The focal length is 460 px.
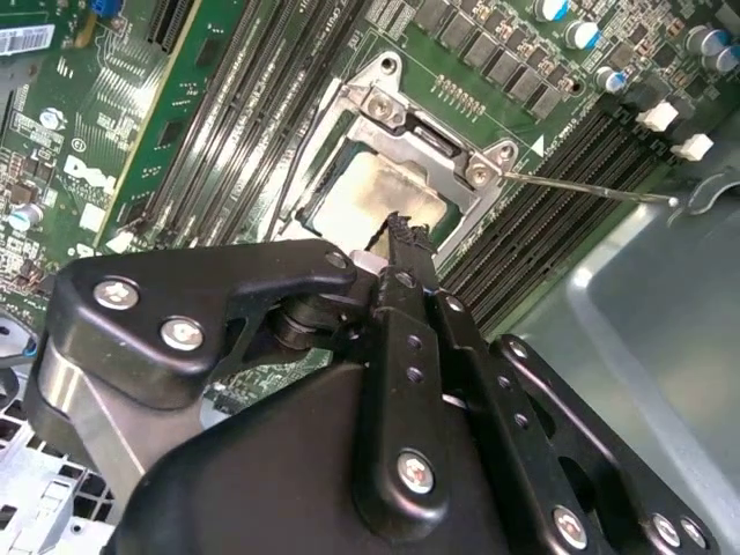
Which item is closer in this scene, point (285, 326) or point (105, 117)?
point (285, 326)

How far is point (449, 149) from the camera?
0.567ft

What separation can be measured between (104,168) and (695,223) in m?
0.23

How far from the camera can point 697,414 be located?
0.14 m

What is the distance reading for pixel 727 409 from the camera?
0.13 meters

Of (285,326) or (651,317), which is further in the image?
(651,317)

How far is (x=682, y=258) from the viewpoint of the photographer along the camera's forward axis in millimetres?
168

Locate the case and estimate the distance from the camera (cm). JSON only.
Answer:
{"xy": [648, 301], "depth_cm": 17.2}

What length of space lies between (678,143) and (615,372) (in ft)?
0.28

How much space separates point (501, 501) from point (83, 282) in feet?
0.24

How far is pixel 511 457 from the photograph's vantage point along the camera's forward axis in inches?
2.92

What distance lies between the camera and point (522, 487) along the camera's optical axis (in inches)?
2.73

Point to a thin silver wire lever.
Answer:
(578, 185)

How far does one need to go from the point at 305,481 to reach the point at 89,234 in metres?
0.18

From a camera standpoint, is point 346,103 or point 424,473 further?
point 346,103

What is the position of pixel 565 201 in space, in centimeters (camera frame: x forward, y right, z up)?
(18.8, 8.2, 3.0)

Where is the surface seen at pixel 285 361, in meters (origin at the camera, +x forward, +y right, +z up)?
(0.107, -0.019, -0.020)

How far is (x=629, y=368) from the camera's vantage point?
0.16 metres

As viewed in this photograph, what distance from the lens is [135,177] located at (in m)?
0.15
